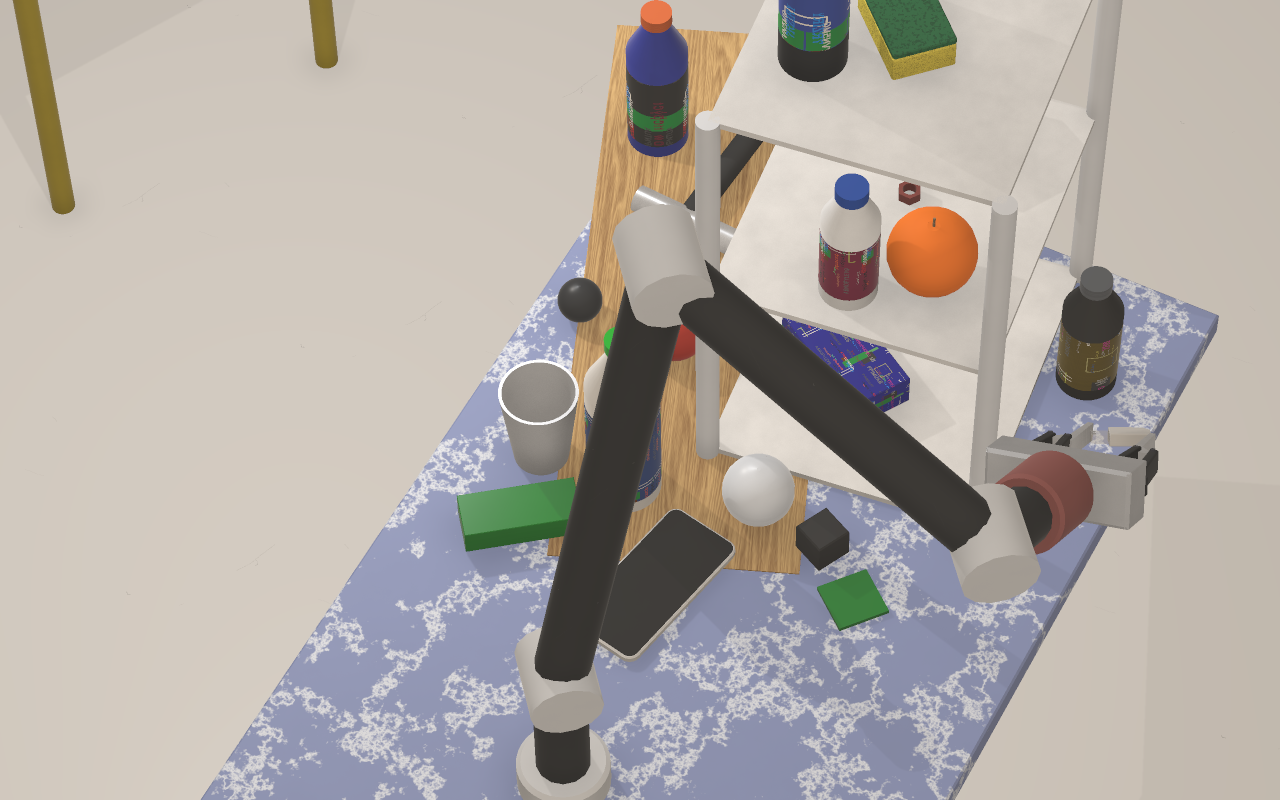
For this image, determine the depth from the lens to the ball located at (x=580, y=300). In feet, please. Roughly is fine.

14

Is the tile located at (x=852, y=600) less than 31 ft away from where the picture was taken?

Yes

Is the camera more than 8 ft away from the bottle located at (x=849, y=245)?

Yes

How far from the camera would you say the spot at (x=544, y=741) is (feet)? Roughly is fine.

13

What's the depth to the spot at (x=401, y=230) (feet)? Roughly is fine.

18

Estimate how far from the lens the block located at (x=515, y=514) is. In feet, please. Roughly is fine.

13

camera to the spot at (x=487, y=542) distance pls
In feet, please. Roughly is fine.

13

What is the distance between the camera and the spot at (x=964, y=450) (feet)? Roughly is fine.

14

